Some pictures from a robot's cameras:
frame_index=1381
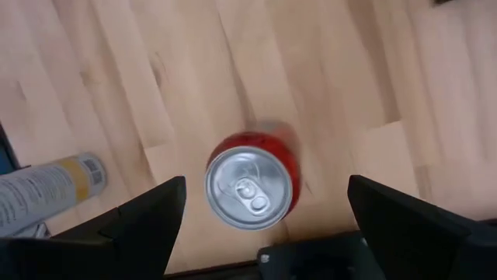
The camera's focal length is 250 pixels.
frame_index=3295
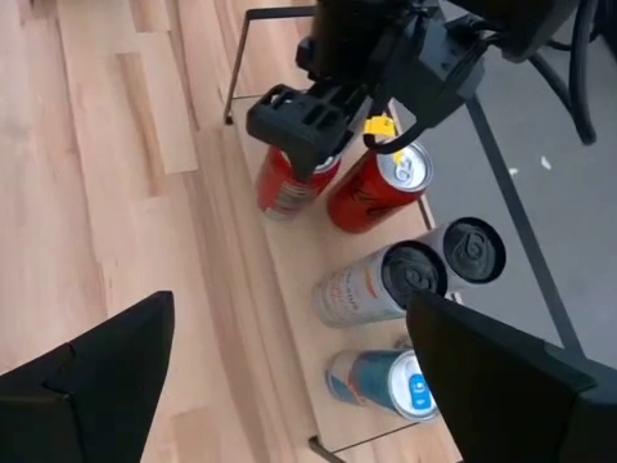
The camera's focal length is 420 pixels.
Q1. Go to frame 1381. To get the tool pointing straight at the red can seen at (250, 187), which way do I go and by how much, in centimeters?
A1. left 0.8 centimeters / down 2.4 centimeters

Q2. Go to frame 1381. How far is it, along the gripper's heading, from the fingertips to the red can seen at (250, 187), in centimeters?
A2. around 3.7 centimeters

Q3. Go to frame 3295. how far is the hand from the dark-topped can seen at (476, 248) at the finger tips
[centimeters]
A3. around 27.6 centimeters

